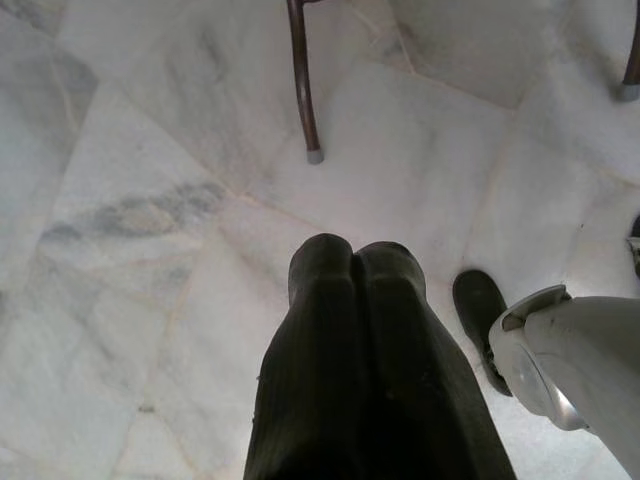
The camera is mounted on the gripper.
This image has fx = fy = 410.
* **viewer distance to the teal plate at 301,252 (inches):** not in frame
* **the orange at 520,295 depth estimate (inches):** can't see any orange
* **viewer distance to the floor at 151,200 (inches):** 28.4
